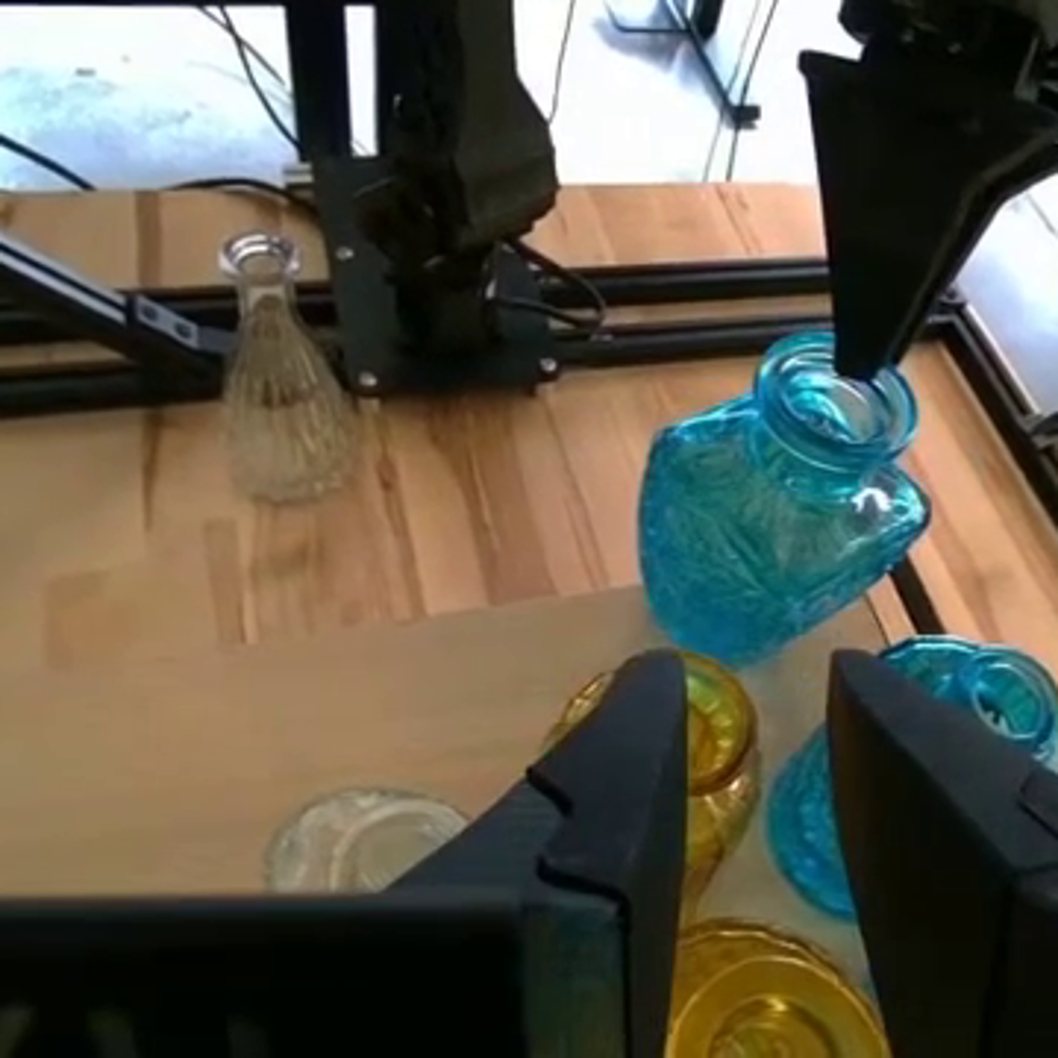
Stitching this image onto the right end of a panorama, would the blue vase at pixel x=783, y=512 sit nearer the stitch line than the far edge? no
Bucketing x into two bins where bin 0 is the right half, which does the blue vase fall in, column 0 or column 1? column 0
